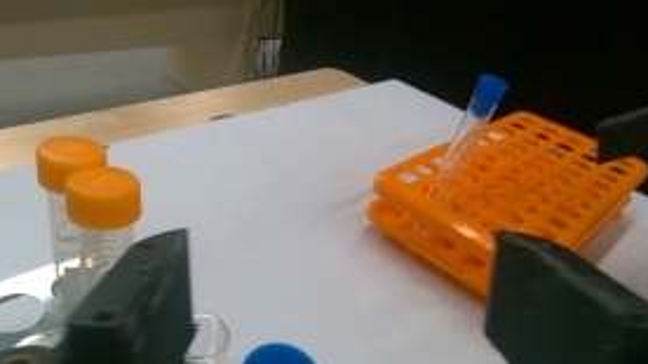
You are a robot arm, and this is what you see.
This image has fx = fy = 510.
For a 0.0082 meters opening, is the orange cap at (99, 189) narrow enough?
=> nope
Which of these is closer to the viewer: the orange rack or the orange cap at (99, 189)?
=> the orange cap
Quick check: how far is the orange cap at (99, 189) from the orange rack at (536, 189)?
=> around 0.322 meters
